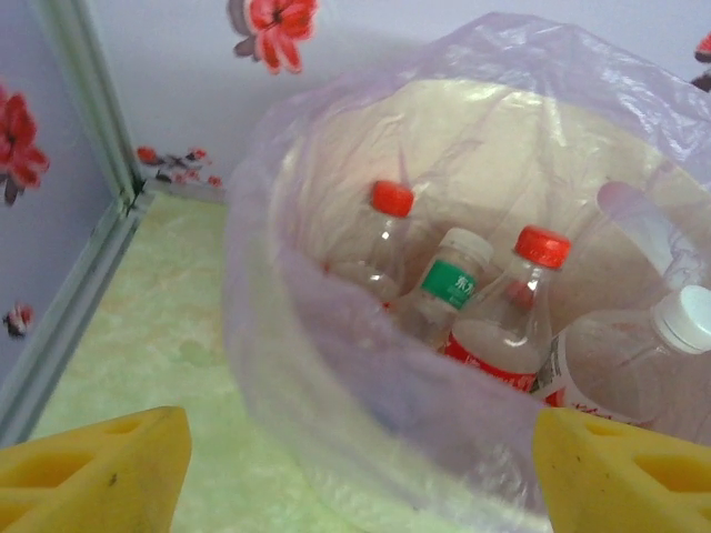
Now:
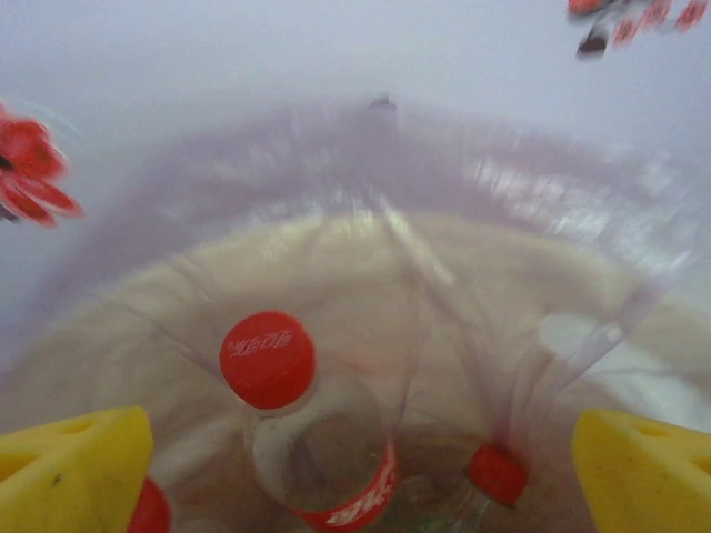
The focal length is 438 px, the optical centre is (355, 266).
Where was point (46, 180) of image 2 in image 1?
[293, 39]
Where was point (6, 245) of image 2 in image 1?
[238, 76]
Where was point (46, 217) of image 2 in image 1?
[276, 65]
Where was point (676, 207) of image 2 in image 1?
out of view
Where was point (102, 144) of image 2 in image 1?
[344, 29]
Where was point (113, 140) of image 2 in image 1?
[352, 28]
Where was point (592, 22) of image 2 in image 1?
[706, 67]
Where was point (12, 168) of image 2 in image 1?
[281, 23]
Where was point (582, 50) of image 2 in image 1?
[690, 85]
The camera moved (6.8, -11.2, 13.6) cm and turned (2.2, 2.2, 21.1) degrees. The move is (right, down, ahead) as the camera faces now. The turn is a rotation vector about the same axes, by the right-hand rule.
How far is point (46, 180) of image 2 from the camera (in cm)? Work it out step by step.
Match in image 1: (293, 39)
Lens distortion: small
Corrected for the turn = (293, 39) rotated by (-2.2, -2.2, -21.1) degrees = (203, 97)
Shift in x = 203 − 46 = 157 px
Pixels from centre = 203 − 355 = -152 px
Depth = (focal length × move right − pixels from centre × move ahead) / shift = (438 × 6.8 − (-152) × 13.6) / 157 = (2978.4 − (-2067.2)) / 157 = 5045.6 / 157 = 32.1 cm
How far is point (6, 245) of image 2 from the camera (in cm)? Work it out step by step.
Match in image 1: (238, 76)
Lens distortion: small
Corrected for the turn = (238, 76) rotated by (-2.2, -2.2, -21.1) degrees = (164, 150)
Shift in x = 164 − 6 = 158 px
Pixels from centre = 164 − 355 = -191 px
Depth = (focal length × move right − pixels from centre × move ahead) / shift = (438 × 6.8 − (-191) × 13.6) / 158 = (2978.4 − (-2597.6)) / 158 = 5576 / 158 = 35.3 cm
